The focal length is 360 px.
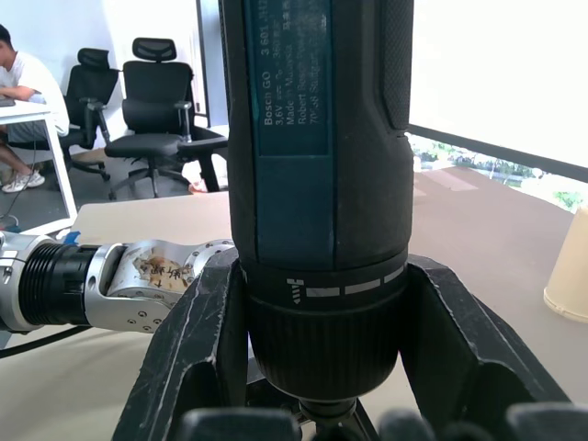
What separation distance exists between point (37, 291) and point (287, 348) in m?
0.238

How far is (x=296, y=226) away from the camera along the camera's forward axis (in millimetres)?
67

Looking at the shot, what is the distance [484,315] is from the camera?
0.208 feet

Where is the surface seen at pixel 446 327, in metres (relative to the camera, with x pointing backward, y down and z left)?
(-0.064, 0.020, -0.027)

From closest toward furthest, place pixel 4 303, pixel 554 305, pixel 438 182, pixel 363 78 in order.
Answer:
1. pixel 363 78
2. pixel 4 303
3. pixel 554 305
4. pixel 438 182

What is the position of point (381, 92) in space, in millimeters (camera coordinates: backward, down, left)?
(-63, -22, -15)

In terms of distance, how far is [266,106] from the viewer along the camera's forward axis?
0.209 feet

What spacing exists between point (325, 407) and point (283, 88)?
0.073 metres

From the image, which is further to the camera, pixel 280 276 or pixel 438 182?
pixel 438 182

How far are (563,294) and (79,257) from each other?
45.9cm

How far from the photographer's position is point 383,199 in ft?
0.219

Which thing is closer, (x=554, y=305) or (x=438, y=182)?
(x=554, y=305)

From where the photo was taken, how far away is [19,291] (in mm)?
239

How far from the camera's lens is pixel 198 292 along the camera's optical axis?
0.231 ft

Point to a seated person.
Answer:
(19,63)

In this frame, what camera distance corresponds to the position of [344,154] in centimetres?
6.4

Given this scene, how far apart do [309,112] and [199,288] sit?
0.132 ft

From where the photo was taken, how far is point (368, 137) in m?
0.064
